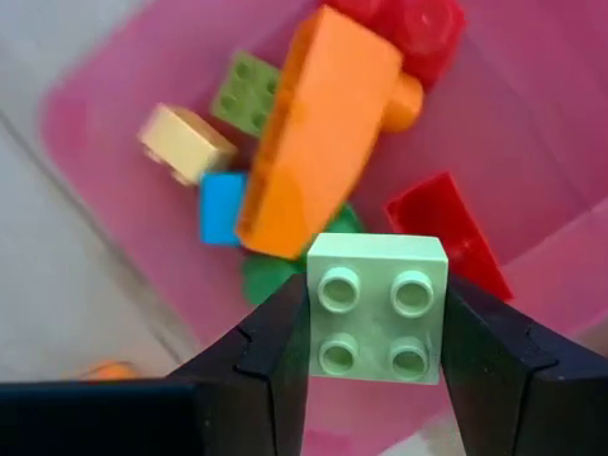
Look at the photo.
By my estimate, pixel x=535, y=432 is 57 mm from the camera.
The estimated depth of the pale green four-stud brick at pixel x=379, y=308 from the camera is 94 mm.
Along the depth axis, pixel x=1, y=151 lies beyond pixel x=360, y=366 by 142 mm.
